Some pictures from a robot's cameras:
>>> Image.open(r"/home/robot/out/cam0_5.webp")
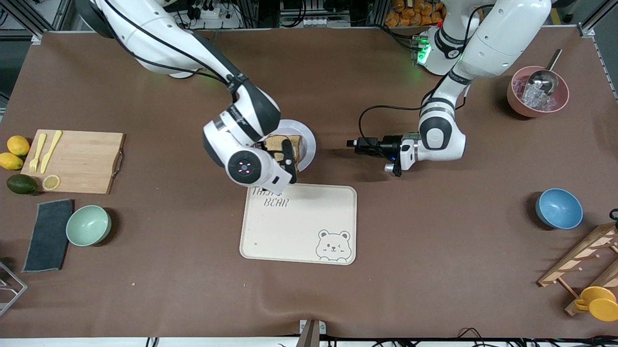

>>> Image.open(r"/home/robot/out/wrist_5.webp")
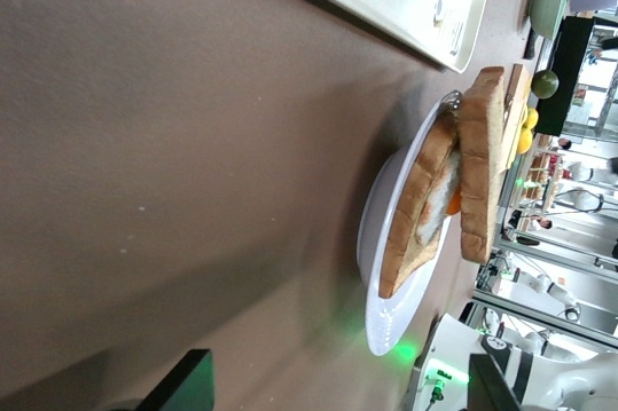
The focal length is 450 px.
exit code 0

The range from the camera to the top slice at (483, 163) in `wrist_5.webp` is 297 millimetres.
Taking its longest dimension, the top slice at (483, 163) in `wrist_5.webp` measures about 145 millimetres.
